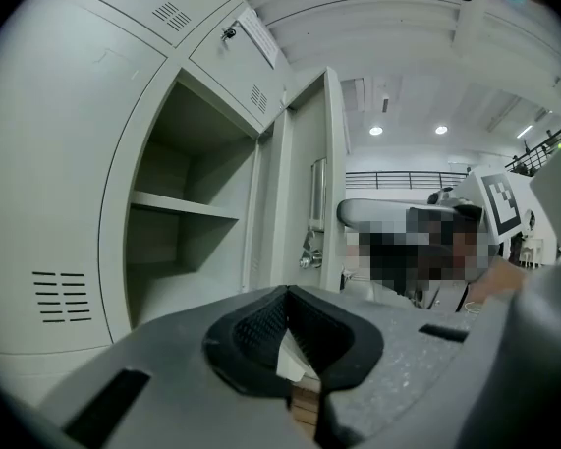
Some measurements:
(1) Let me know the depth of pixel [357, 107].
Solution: 12.3 feet
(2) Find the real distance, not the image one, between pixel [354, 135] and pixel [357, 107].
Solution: 4.6 feet
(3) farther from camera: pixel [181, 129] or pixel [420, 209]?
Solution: pixel [181, 129]
